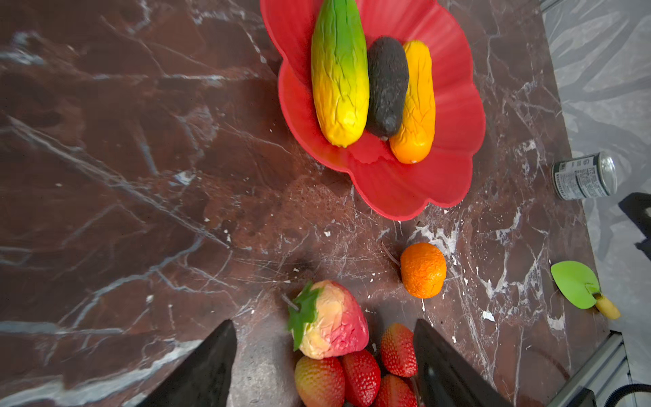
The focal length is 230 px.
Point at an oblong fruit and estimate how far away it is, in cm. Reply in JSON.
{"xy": [340, 65], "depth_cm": 18.4}
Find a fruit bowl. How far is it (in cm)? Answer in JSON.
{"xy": [396, 187], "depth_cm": 22.5}
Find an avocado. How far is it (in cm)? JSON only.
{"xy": [387, 60], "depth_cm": 20.7}
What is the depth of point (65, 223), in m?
0.139
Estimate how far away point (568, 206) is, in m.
0.464
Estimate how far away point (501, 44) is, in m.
0.419
